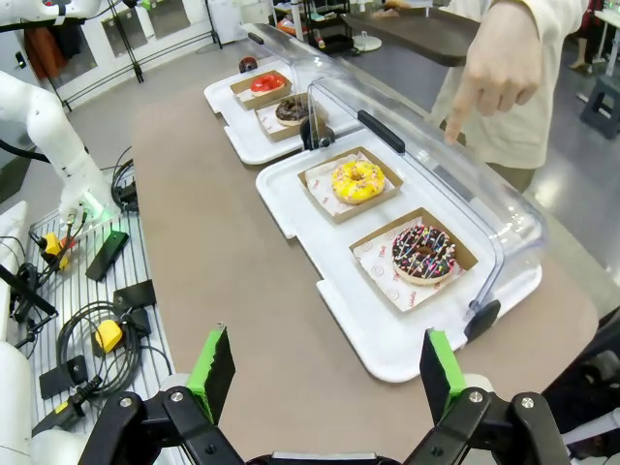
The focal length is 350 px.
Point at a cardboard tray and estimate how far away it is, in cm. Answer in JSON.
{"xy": [341, 217], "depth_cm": 57.8}
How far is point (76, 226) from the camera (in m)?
0.861
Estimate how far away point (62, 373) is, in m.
0.595
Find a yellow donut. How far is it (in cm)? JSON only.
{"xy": [358, 181], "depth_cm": 60.1}
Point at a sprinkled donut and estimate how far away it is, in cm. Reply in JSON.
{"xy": [422, 249], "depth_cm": 50.3}
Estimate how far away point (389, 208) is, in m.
0.587
